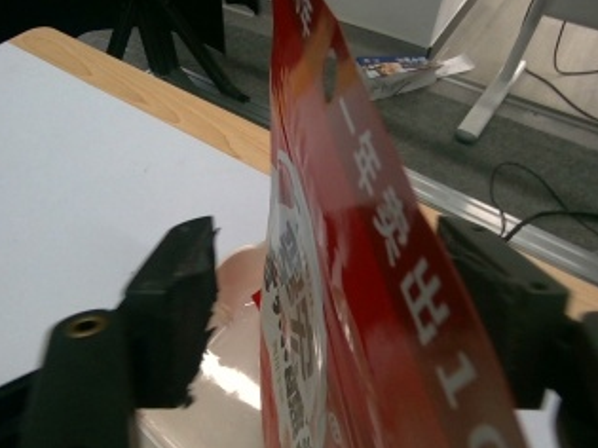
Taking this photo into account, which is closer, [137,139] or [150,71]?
[137,139]

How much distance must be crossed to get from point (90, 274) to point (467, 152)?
1226 millimetres

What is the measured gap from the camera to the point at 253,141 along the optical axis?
40.6cm

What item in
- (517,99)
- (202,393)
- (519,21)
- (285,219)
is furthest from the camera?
(519,21)

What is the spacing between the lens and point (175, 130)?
1.267 ft

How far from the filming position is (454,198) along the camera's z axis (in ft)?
3.86

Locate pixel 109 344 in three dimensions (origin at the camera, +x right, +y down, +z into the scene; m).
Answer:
(-0.029, 0.018, 0.062)

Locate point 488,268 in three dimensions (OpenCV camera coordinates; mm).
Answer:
(35, 8, 77)

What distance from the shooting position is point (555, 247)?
3.585 feet

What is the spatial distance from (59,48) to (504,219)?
3.561ft

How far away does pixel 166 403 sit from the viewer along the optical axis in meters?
0.07

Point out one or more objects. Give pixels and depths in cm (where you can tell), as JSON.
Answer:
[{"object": "bag", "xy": [361, 281]}, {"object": "tray", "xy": [221, 395], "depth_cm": 24.4}]

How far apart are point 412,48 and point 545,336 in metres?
1.62

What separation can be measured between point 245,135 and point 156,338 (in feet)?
1.18

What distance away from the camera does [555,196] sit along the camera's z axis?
3.916ft

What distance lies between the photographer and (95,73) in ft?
1.53

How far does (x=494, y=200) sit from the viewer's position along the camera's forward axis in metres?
1.18

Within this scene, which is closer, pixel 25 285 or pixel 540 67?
pixel 25 285
